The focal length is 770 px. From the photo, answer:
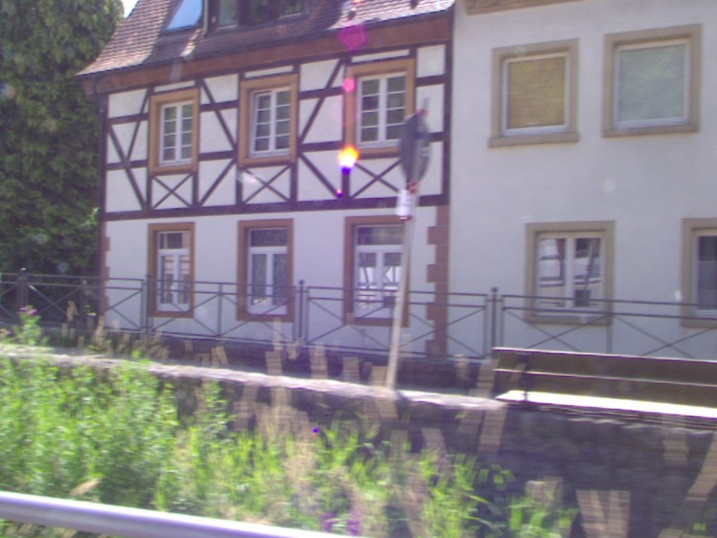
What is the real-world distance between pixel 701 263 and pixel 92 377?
9.42 meters

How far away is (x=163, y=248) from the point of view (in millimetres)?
16545

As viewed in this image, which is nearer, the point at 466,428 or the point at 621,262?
the point at 466,428

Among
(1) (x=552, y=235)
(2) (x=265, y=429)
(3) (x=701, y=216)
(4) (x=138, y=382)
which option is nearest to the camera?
(4) (x=138, y=382)

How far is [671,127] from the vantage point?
12127 mm

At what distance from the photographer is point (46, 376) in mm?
7255

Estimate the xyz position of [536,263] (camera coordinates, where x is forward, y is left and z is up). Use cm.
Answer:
(1289, -292, 8)

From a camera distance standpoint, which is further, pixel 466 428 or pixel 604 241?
pixel 604 241

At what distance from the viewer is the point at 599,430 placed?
5.47 metres

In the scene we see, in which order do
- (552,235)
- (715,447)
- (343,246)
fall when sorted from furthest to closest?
(343,246) > (552,235) > (715,447)

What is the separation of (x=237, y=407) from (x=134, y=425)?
912 millimetres

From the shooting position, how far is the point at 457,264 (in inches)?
527

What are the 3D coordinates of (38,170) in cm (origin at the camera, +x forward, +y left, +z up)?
(1845, 777, 231)

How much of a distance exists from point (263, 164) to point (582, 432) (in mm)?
10614

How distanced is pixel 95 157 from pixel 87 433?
14424 millimetres

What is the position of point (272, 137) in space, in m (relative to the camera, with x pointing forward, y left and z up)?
(15.24, 1.70, 2.48)

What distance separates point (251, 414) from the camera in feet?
22.4

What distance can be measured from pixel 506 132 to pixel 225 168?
5.64 m

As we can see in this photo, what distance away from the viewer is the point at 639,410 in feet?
18.3

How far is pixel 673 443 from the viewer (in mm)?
5258

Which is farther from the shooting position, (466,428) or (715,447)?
(466,428)

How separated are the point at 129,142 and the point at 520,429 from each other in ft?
43.2

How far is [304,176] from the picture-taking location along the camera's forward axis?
14.7 metres
